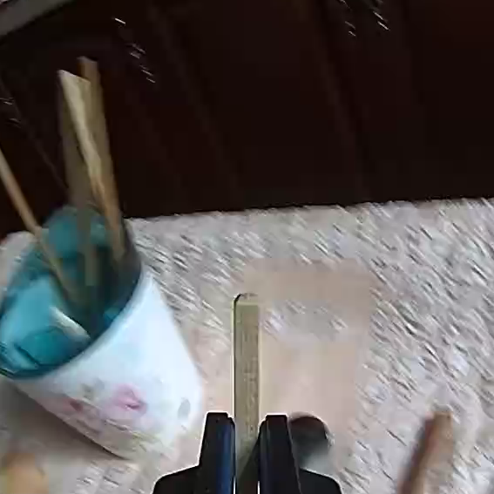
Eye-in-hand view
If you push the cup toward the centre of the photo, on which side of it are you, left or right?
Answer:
left
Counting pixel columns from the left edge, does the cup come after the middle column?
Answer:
no
